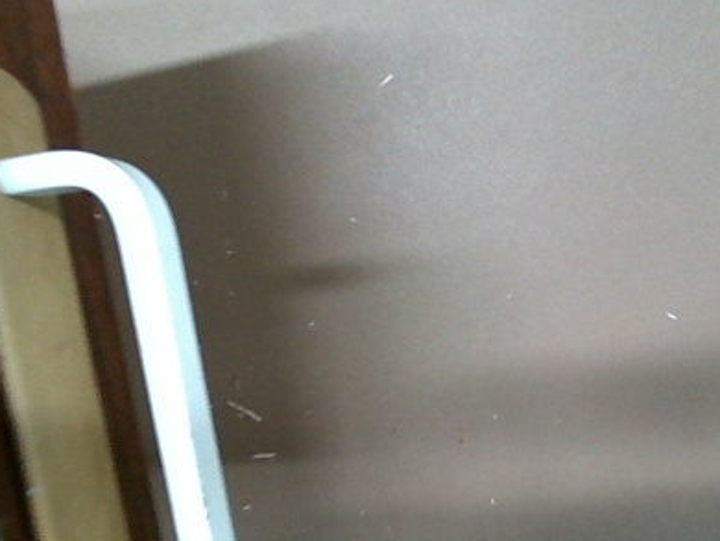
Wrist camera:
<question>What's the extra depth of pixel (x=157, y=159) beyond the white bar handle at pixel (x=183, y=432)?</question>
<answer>Pixel (x=157, y=159) sits 16.4 cm further back.</answer>
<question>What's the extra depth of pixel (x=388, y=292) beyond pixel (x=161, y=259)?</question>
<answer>Pixel (x=388, y=292) sits 14.5 cm further back.</answer>
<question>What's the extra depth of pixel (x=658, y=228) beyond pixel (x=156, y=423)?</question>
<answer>Pixel (x=658, y=228) sits 11.7 cm further back.</answer>
